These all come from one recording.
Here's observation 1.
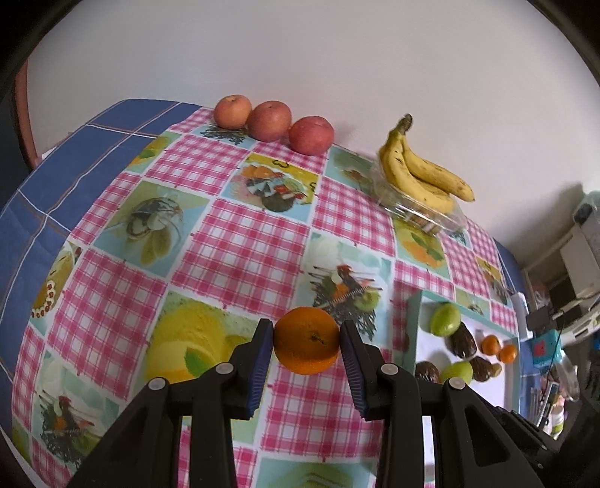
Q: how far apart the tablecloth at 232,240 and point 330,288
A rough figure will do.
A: 12 cm
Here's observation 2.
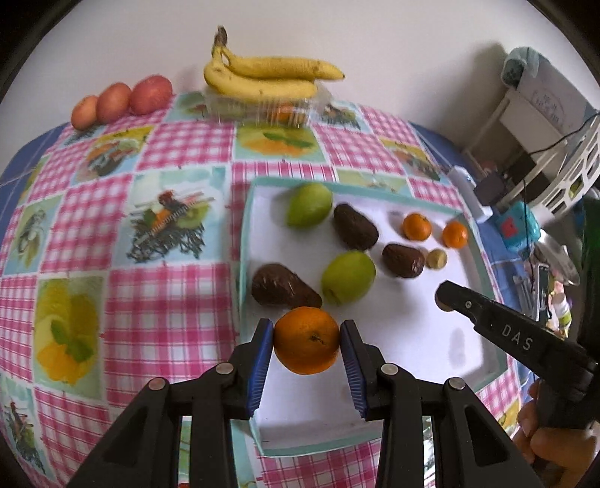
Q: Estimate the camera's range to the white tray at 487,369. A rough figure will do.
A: Somewhere near 20 cm.
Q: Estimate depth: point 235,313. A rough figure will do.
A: Roughly 18 cm from the viewpoint.
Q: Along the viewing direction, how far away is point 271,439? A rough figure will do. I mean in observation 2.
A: Close to 14 cm.
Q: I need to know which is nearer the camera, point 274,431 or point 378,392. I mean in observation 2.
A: Should be point 378,392.
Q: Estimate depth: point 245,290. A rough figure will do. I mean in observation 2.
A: I'd estimate 18 cm.
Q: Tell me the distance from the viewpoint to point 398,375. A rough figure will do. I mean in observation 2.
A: Estimated at 7 cm.
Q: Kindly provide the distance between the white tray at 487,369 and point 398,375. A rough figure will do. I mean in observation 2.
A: Around 26 cm, point to point.
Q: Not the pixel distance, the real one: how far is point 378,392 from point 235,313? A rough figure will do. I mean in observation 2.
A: About 14 cm.
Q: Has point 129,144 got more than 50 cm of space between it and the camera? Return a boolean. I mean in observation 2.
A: false
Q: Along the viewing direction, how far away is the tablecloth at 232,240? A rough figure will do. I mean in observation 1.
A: 24 cm from the camera.
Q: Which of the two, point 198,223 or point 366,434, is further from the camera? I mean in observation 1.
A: point 198,223
